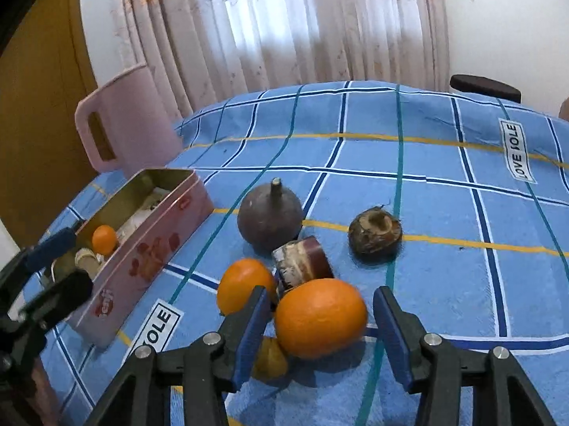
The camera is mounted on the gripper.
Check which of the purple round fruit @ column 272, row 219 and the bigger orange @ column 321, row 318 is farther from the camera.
The purple round fruit.
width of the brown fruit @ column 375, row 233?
3.8 cm.
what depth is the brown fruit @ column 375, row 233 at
15.7 cm.
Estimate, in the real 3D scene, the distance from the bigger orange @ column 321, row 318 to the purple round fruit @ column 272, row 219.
8.5 cm.
